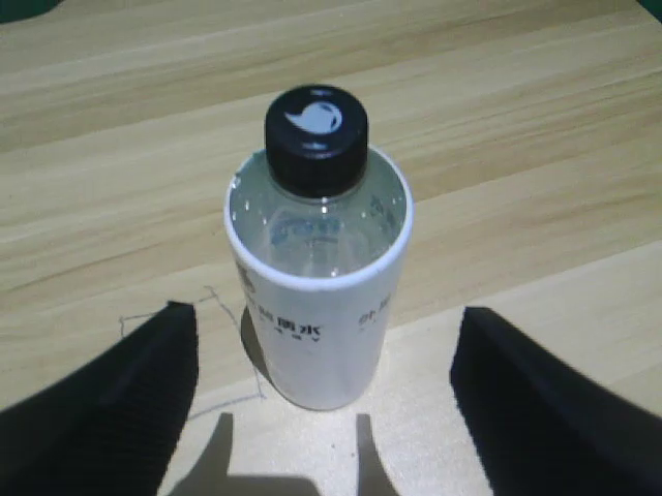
**Question:** How far is point (x=424, y=187) located from point (x=621, y=296)?
A) 5.6in B) 10.9in
**Answer:** A) 5.6in

**Question:** What's the depth to point (x=621, y=296)?
A) 6.2in B) 25.9in C) 12.7in
**Answer:** C) 12.7in

**Question:** i need the depth for point (x=447, y=379)
A) 109.6in B) 24.4in C) 11.5in D) 51.8in
**Answer:** C) 11.5in

**Question:** Which is farther from the spot the photo was taken from, point (x=447, y=474) or point (x=284, y=109)?
A) point (x=284, y=109) B) point (x=447, y=474)
**Answer:** B) point (x=447, y=474)

**Question:** Check whether the distance from the camera to point (x=424, y=187) is below 8in.
A) No B) Yes
**Answer:** A) No

**Question:** So how far is point (x=284, y=109) from point (x=530, y=195)?
A) 23.5in B) 10.7in C) 4.9in D) 2.2in
**Answer:** B) 10.7in

**Question:** So how far away from us is point (x=530, y=195) in this picture?
A) 25.3in B) 44.2in C) 8.2in D) 14.4in
**Answer:** D) 14.4in

